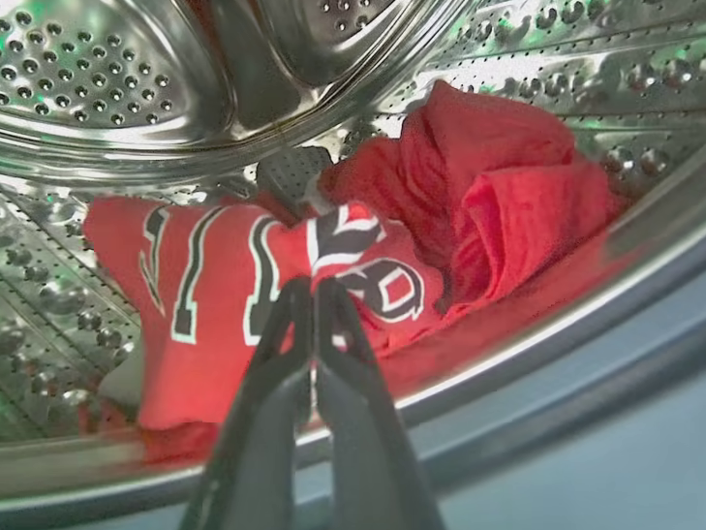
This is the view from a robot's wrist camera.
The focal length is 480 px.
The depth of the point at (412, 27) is 39 cm.
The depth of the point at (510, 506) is 16 cm.
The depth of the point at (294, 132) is 41 cm.
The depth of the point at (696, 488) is 14 cm.
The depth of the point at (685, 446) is 14 cm.
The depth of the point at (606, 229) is 19 cm.
